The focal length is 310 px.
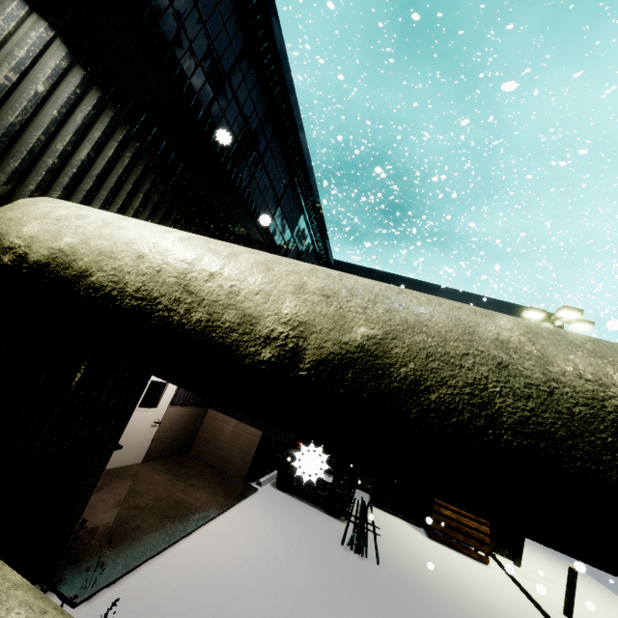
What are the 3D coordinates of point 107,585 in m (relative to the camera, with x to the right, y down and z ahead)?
(-2.52, 3.47, 3.88)

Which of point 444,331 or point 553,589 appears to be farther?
point 553,589

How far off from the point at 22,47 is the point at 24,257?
1.48 meters

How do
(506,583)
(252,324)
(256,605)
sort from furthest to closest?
(506,583) > (256,605) > (252,324)

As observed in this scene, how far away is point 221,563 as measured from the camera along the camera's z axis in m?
5.20

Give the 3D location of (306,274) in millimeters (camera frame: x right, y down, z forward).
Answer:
(-14, -193, 1735)

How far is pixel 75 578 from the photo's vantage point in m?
3.76

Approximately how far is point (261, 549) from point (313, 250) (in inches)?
298

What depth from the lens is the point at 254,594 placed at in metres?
4.78

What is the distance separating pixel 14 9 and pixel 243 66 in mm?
3012

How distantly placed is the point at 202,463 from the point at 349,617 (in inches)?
228

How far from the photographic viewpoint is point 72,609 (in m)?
3.43

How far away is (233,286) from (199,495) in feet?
24.4

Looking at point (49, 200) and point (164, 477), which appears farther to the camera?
point (164, 477)

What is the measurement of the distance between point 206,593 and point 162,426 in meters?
4.51

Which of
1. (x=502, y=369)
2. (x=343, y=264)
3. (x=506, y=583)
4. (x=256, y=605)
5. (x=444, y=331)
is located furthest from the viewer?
(x=343, y=264)

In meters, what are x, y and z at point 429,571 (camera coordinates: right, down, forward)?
(3.16, 6.90, 8.13)

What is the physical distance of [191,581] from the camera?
14.8 ft

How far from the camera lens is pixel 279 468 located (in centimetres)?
1013

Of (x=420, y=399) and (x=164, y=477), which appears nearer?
(x=420, y=399)

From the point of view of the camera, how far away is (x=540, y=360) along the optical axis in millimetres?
1315

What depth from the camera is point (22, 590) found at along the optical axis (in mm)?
1396

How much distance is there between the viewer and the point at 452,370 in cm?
133
